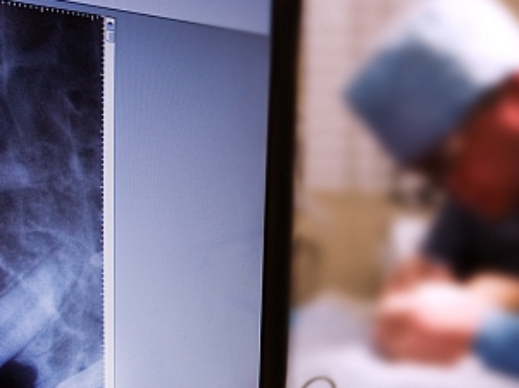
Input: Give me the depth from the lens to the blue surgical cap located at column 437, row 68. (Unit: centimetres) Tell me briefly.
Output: I'd say 96.7 centimeters.
